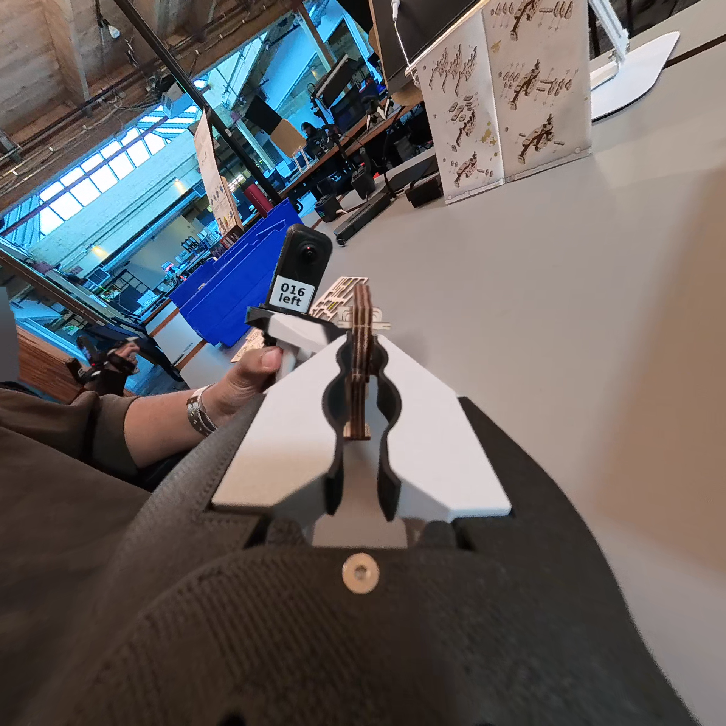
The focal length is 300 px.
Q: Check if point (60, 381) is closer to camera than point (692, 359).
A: no
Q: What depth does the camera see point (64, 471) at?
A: 27.1 cm
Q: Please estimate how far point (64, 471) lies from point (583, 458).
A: 39.5 cm
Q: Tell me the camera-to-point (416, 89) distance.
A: 42.0 cm
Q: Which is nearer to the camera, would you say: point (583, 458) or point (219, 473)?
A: point (219, 473)
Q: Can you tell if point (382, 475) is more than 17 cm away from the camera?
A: no
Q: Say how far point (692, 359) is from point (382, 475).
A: 17.0 cm
